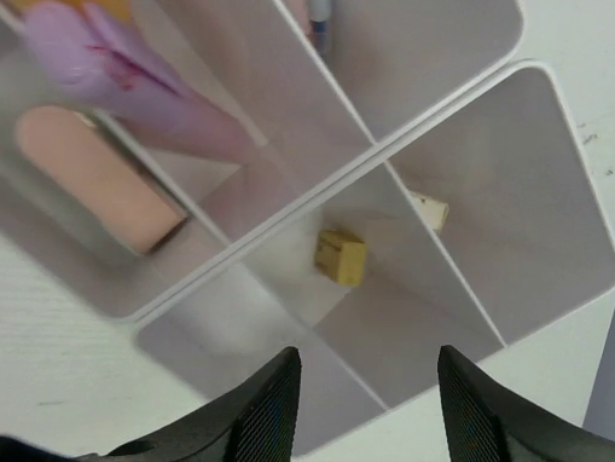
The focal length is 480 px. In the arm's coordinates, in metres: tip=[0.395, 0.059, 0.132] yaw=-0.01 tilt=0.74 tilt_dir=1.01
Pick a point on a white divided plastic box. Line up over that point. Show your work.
White divided plastic box: at (413, 50)
Spot straight below the gripper: (276, 269)
Offset right in the image ≈ 0.031 m
Offset up in the image ≈ 0.093 m
Image right, in the arm's axes = (cos(yaw), sin(yaw)) = (cos(-0.01), sin(-0.01)) = (1.000, -0.010)
Image up, in the arm's axes = (-sin(yaw), cos(yaw)) = (0.010, 1.000)
Move = offset right × image right + offset up × image up = 0.031 × (1.000, -0.010) + 0.093 × (0.010, 1.000) = (0.032, 0.093) m
New position = tip + move = (0.395, 0.059) + (0.032, 0.093) = (0.427, 0.152) m
Length of the move = √(0.032² + 0.093²) = 0.098 m
Lined up before moving (within 0.02 m)? 0.098 ≥ 0.02, so no
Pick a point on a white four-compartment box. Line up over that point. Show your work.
White four-compartment box: at (416, 110)
Spot straight below the gripper: (276, 269)
Offset right in the image ≈ 0.015 m
Offset up in the image ≈ 0.070 m
Image right, in the arm's axes = (cos(yaw), sin(yaw)) = (cos(-0.01), sin(-0.01)) = (1.000, -0.010)
Image up, in the arm's axes = (-sin(yaw), cos(yaw)) = (0.010, 1.000)
Move = offset right × image right + offset up × image up = 0.015 × (1.000, -0.010) + 0.070 × (0.010, 1.000) = (0.016, 0.070) m
New position = tip + move = (0.395, 0.059) + (0.016, 0.070) = (0.411, 0.129) m
Length of the move = √(0.016² + 0.070²) = 0.072 m
Lined up before moving (within 0.02 m)? 0.072 ≥ 0.02, so no
